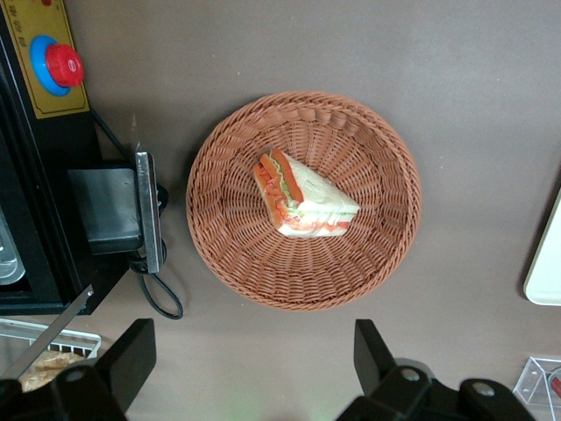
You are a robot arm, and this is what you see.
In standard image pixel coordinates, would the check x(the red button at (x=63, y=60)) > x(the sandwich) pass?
no
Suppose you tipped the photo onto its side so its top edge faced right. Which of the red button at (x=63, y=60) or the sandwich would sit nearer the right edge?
the red button
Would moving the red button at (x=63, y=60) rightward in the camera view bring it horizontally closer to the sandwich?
yes
